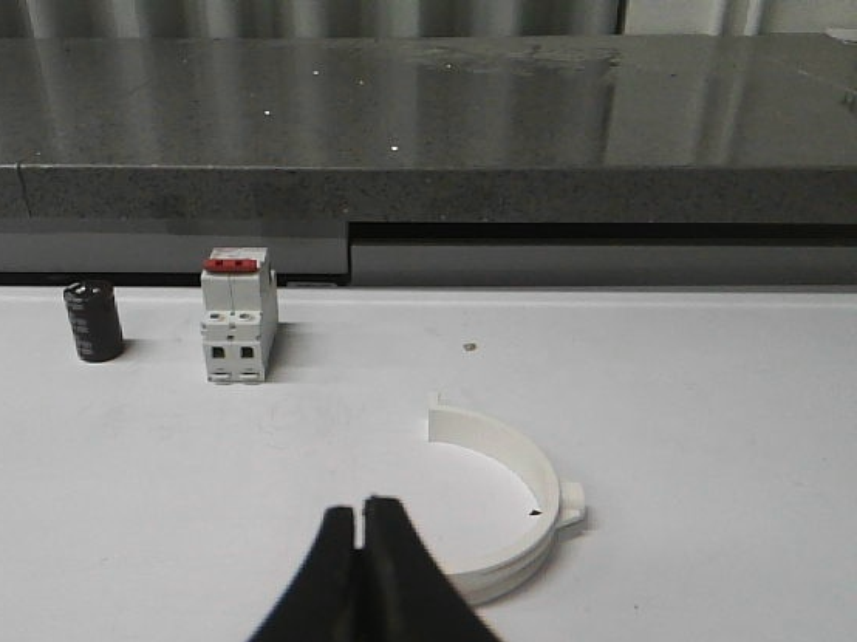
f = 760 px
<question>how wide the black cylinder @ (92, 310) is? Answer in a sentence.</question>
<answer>The black cylinder @ (92, 310) has a width of 0.028 meters.</answer>
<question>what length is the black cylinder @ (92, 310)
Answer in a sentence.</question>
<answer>End to end, the black cylinder @ (92, 310) spans about 0.052 meters.</answer>
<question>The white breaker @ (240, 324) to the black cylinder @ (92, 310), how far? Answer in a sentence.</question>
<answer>In the real scene, the white breaker @ (240, 324) and the black cylinder @ (92, 310) are separated by 0.100 meters, point to point.</answer>
